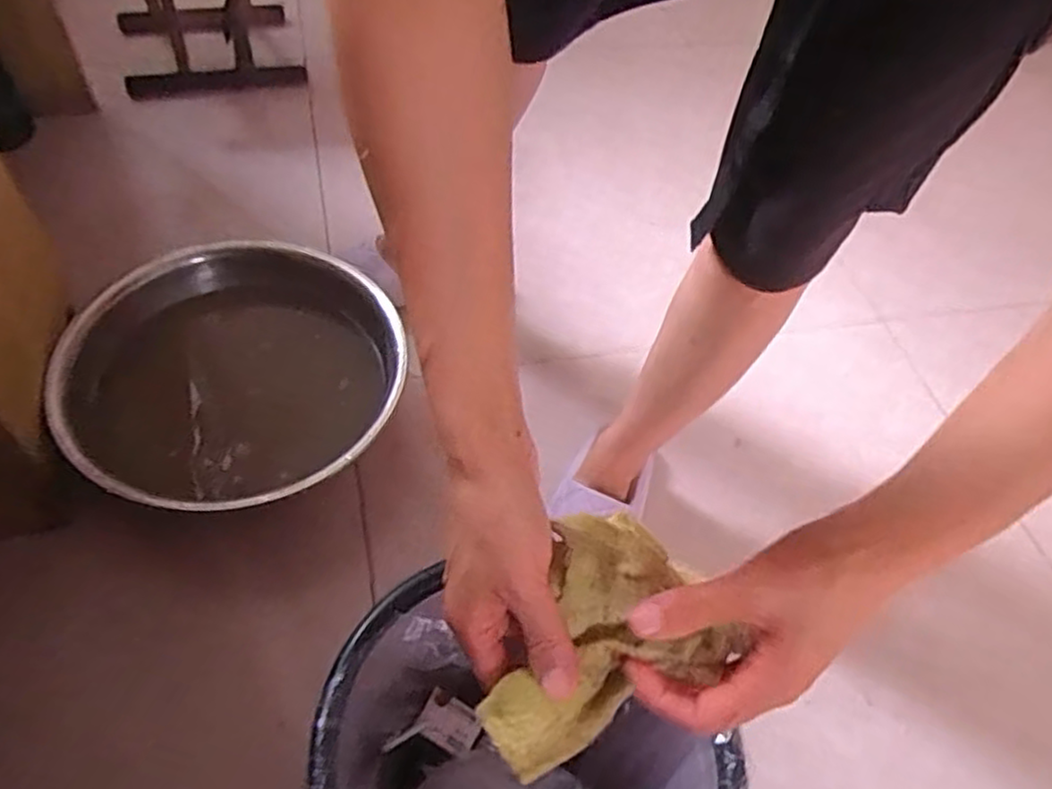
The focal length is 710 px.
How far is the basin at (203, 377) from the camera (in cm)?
82.9
